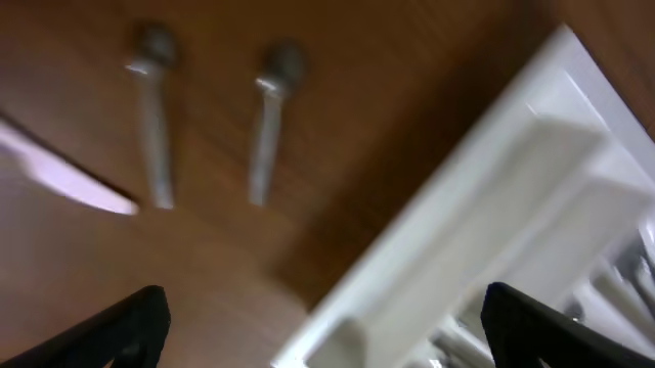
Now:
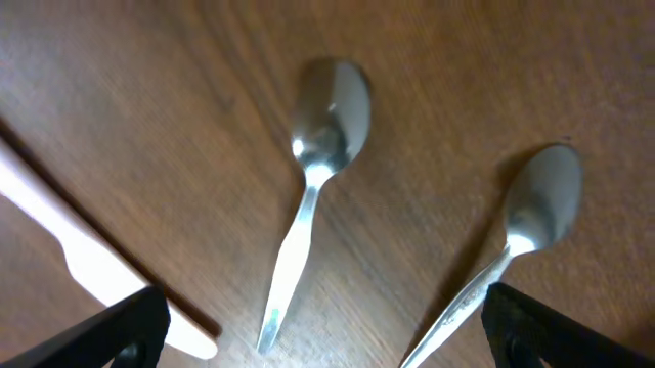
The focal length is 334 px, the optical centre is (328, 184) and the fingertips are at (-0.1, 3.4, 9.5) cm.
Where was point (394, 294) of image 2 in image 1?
[224, 143]
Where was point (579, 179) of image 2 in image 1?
[298, 53]
